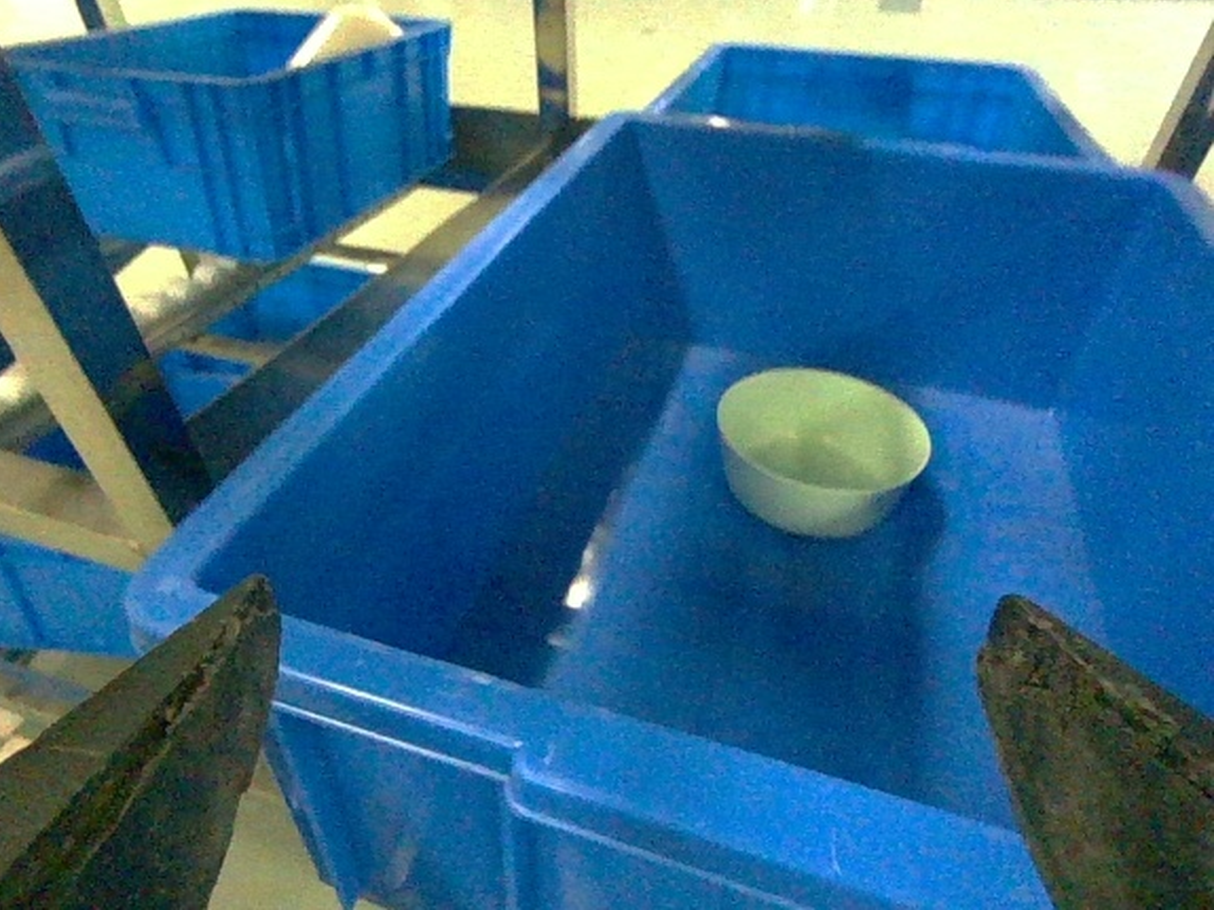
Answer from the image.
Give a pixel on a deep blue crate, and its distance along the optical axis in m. (559,781), 0.175 m
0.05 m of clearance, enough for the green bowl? no
